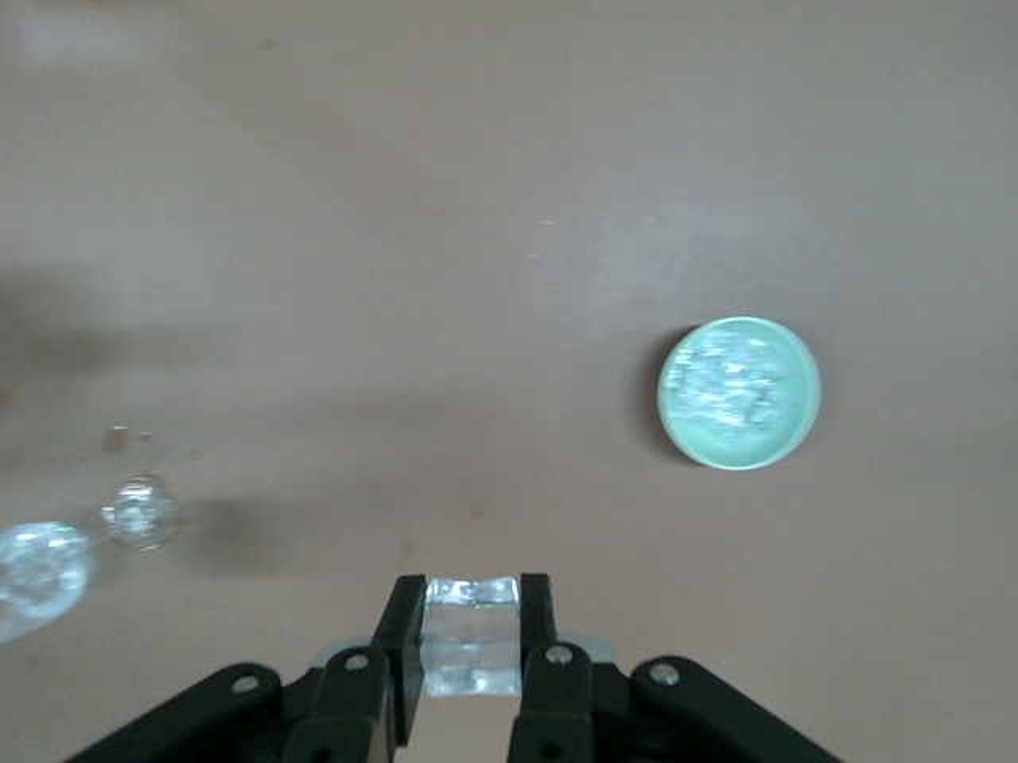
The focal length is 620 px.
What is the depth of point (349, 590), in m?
0.617
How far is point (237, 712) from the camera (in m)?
0.101
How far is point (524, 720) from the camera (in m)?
0.091
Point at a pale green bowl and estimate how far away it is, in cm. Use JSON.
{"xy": [737, 445], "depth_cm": 56.4}
